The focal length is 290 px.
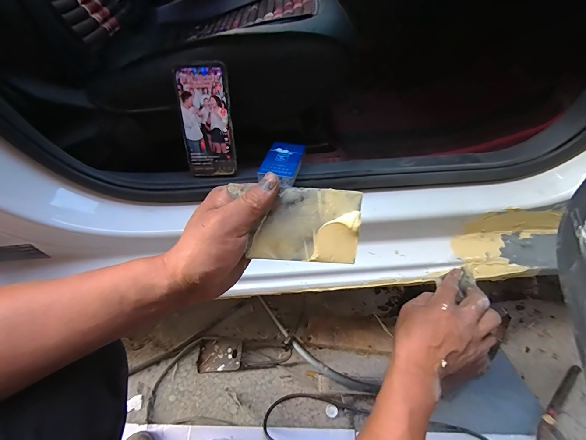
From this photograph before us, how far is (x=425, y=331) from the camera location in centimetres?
37.4

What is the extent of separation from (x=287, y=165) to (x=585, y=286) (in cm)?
36.2

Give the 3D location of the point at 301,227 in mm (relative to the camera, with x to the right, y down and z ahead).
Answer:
(9, 7, 288)

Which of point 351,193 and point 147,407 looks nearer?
point 351,193

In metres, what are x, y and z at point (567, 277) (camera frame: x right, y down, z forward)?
(0.281, 0.058, 0.293)

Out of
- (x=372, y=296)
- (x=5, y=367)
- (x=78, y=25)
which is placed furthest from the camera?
(x=372, y=296)

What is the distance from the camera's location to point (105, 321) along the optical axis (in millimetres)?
253

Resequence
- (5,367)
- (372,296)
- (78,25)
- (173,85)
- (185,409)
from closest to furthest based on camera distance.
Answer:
(5,367) → (173,85) → (78,25) → (185,409) → (372,296)

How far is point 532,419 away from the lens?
1.901ft

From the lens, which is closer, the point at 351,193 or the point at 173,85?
the point at 351,193

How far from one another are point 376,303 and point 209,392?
436mm

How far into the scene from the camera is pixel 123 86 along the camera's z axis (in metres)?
0.450

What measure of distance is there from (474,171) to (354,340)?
0.414 meters

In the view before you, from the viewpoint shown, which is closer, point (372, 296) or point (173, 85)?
point (173, 85)

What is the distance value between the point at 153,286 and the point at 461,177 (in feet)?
1.536

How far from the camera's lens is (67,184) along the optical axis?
42.2cm

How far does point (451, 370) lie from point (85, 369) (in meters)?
0.429

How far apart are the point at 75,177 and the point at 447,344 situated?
56.4 centimetres

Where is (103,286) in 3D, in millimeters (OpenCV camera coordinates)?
(-171, 60, 258)

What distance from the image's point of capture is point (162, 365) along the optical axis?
2.142 feet

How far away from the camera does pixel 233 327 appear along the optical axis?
703 mm

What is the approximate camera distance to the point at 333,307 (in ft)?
2.389

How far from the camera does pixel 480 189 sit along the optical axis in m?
0.468
